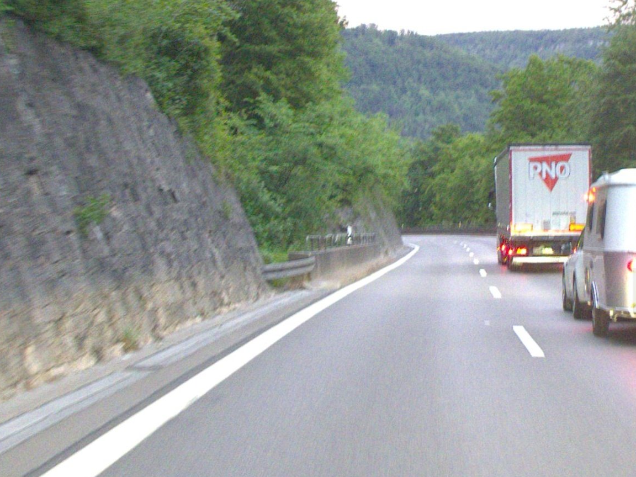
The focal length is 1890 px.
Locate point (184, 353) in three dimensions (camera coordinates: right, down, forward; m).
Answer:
(-1.53, 1.30, 21.61)

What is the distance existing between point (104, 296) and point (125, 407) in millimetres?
5377

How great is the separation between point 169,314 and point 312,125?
55.9 m

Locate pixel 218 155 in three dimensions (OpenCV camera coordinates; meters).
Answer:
(-1.88, -1.57, 36.08)

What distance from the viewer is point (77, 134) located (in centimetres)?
2247

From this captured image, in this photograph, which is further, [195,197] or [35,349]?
[195,197]

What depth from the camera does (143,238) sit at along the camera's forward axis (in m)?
24.3

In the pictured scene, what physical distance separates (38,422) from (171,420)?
99cm

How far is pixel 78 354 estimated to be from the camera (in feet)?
59.6

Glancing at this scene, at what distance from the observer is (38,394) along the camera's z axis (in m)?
16.3

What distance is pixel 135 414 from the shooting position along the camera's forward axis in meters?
14.5

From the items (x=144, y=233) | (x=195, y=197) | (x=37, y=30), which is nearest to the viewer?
(x=37, y=30)

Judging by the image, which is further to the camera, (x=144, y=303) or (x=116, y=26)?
(x=116, y=26)

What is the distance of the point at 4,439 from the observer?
13077 mm

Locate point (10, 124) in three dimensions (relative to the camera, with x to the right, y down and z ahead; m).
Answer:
(-3.08, -1.13, 19.04)

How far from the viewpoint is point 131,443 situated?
12.8 m

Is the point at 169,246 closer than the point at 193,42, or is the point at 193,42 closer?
the point at 169,246

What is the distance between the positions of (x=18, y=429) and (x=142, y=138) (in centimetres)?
1399

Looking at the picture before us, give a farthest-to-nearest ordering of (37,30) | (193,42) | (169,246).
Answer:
(193,42) > (169,246) > (37,30)

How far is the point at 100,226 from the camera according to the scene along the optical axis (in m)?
21.6

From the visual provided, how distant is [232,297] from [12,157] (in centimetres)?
1249

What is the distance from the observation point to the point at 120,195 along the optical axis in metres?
24.0

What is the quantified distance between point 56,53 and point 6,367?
8.55 m
